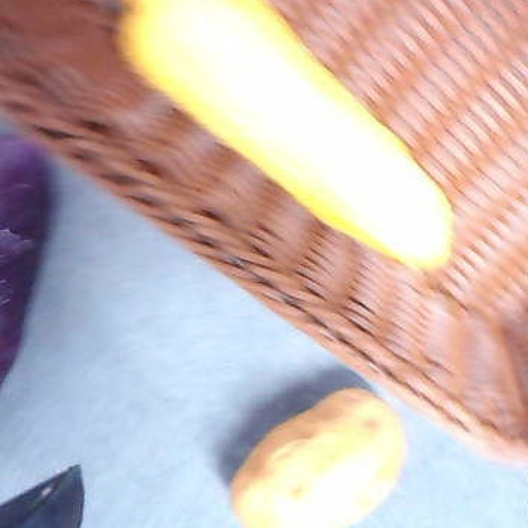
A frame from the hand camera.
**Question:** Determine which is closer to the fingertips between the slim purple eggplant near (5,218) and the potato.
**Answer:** The potato, it's closer.

